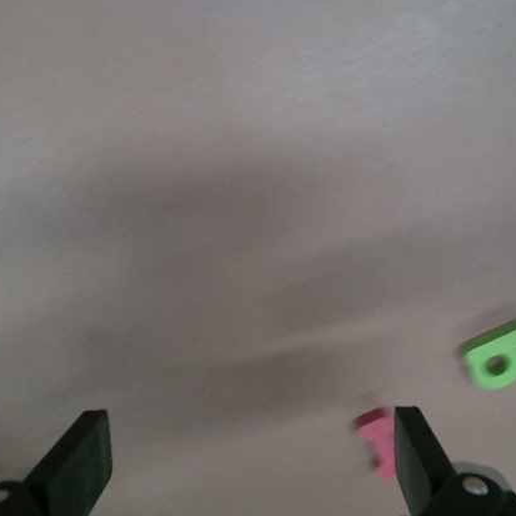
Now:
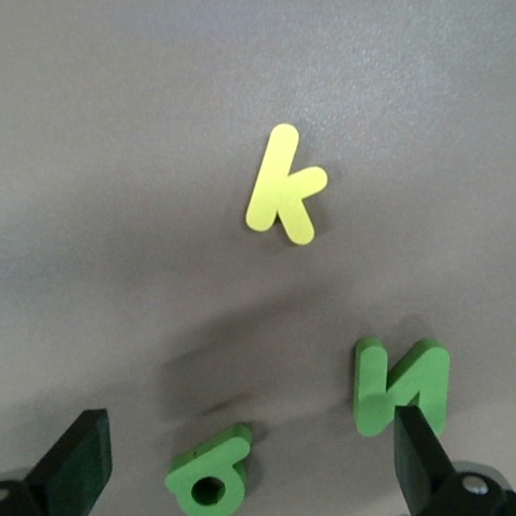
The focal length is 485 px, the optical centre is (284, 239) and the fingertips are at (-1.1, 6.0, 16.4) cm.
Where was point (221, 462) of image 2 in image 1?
[511, 344]
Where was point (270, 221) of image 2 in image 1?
out of view
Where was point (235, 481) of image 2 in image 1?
out of view
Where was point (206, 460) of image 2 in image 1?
[500, 342]
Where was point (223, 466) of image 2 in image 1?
[512, 347]
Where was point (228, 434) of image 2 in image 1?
out of view
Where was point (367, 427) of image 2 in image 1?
out of view
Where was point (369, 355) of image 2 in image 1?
out of view
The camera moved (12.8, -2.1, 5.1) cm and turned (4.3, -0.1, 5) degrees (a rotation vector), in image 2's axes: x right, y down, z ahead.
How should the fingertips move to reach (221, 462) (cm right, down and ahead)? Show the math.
Same point in image 1: (511, 344)
Lens distortion: small
Corrected for the turn = (511, 344) rotated by (-4.3, 0.1, -5) degrees = (526, 362)
Shift in x = 526 - 221 = 305 px
Pixels from centre = 526 - 284 = 242 px
Depth = (focal length * move right - pixels from centre * move ahead) / shift = (485 * 12.8 - 242 * 5.1) / 305 = (6208 - 1234.2) / 305 = 4973.8 / 305 = 16.3 cm
Right of the camera = (x - centre x) * depth / focal length = (221 - 284) * 16.3 / 485 = -2.1 cm
Down from the camera = (y - centre y) * depth / focal length = (462 - 239) * 16.3 / 485 = 7.5 cm
From the fingertips = (right, down, depth) - fingertips = (-2.1, 7.5, 16.3) - (-1.1, 6.0, 16.4) = (-1.0, 1.5, -0.1) cm
Between the fingers? maybe
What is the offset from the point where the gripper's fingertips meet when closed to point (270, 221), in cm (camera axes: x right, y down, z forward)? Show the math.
Same point in image 1: out of view, so can't triangulate
Depth ~ 14.9 cm
Right of the camera = (x - centre x) * depth / focal length = (270 - 284) * 14.9 / 485 = -0.4 cm
Down from the camera = (y - centre y) * depth / focal length = (221 - 239) * 14.9 / 485 = -0.6 cm
From the fingertips = (right, down, depth) - fingertips = (-0.4, -0.6, 14.9) - (-1.1, 6.0, 16.4) = (0.7, -6.6, -1.5) cm
Between the fingers? no
